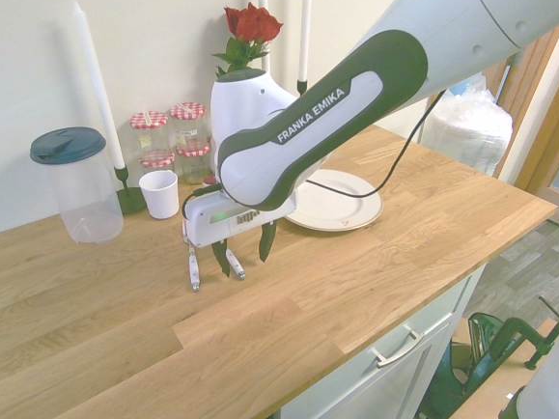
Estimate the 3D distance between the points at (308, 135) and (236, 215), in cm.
26.3
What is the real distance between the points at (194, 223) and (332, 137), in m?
0.283
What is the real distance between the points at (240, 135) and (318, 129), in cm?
9.3
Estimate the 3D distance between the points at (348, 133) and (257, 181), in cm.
11.1
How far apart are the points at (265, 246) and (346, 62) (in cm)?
41.6
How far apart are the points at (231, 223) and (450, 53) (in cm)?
38.8
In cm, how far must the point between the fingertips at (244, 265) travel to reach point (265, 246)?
5.4
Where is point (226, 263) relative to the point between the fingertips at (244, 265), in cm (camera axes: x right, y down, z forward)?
-3.0, -0.9, -4.5
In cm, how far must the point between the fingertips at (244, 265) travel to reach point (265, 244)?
5.7
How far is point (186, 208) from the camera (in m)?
0.568
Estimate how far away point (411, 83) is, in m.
0.317
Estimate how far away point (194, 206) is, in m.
0.571
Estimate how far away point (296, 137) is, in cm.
37.7
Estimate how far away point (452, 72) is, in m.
0.325
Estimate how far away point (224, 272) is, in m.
0.673
